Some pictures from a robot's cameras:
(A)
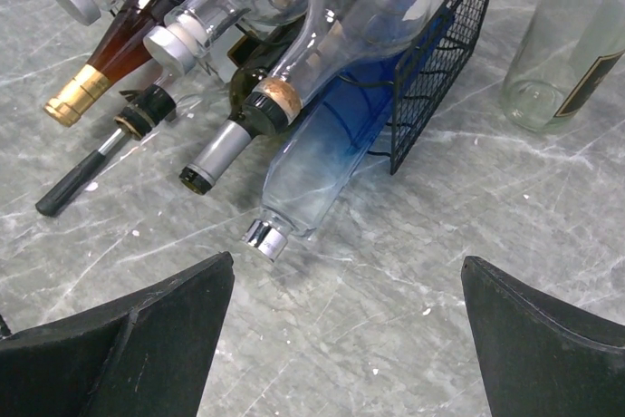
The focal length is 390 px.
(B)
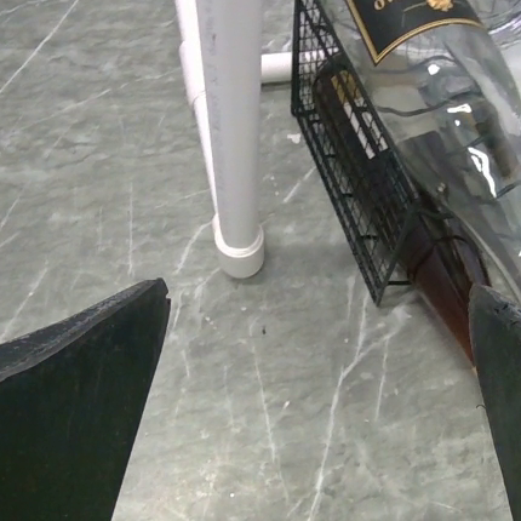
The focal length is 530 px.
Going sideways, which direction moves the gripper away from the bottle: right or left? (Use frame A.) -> left
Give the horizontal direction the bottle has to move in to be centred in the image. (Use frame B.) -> left
